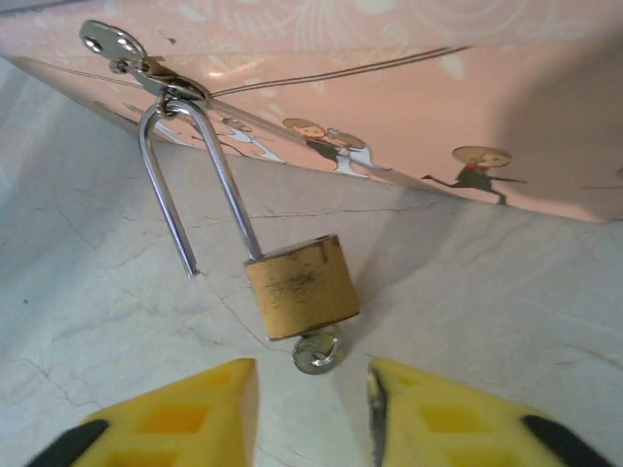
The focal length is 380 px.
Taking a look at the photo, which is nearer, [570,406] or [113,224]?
[570,406]

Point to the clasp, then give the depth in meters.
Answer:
[147,68], 0.103 meters

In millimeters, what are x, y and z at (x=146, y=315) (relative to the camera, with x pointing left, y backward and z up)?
(72, -171, -36)

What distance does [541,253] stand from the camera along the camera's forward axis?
0.343ft

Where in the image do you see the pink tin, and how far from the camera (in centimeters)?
(409,88), 7.4 centimeters

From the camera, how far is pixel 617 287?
0.095 metres

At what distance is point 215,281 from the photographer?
0.157 m

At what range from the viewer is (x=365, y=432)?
113 millimetres

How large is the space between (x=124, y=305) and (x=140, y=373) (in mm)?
34

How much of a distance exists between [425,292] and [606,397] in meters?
0.048

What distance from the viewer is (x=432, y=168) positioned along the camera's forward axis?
0.106 metres

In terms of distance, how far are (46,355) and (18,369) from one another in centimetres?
2.5

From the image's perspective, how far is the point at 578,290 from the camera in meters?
0.098

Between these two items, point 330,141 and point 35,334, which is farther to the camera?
point 35,334

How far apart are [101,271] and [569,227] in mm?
201

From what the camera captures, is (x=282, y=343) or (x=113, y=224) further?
(x=113, y=224)

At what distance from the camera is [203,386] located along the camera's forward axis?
0.076 meters

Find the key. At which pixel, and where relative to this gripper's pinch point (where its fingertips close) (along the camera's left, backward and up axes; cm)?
[316, 353], offset (-0.2, -2.7, -0.2)

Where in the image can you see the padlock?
[303, 286]

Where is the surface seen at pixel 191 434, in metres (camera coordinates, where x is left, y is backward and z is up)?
(0.019, -0.061, -0.032)

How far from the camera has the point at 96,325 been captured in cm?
18.5
